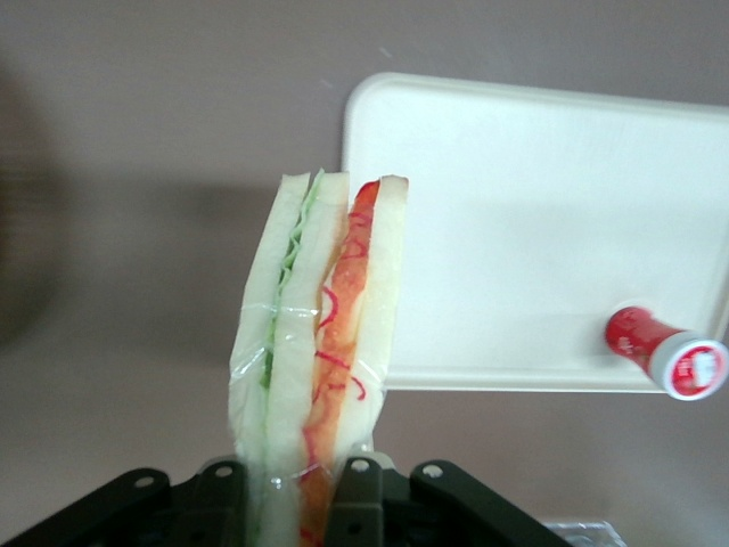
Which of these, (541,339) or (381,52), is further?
(541,339)

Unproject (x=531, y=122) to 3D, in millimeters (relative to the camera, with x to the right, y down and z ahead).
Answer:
(131, -126, 353)

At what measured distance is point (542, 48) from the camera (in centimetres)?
34.0

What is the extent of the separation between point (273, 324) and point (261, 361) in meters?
0.011

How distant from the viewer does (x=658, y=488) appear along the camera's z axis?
18.83 inches

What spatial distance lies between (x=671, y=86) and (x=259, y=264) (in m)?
0.387

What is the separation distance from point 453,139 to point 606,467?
377 mm

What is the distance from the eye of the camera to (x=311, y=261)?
0.453 feet

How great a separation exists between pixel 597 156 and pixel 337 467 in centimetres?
35.5

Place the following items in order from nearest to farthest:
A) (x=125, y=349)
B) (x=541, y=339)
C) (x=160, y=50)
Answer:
(x=160, y=50) → (x=125, y=349) → (x=541, y=339)

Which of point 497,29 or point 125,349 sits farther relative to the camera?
point 125,349

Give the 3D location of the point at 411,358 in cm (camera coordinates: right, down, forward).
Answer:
(4.0, 7.2, 40.2)

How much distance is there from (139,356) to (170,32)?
0.257 meters

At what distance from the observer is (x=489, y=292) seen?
390 mm

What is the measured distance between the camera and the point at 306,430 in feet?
0.377

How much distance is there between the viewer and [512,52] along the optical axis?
0.339 meters

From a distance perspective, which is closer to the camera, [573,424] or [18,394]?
[18,394]

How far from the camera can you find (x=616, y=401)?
439mm

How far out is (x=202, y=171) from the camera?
0.342 metres

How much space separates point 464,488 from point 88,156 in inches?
14.06

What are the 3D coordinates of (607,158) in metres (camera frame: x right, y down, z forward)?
(0.201, -0.101, 0.367)

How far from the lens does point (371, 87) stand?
0.334m

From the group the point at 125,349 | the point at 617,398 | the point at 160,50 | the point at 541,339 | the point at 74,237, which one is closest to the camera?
the point at 160,50
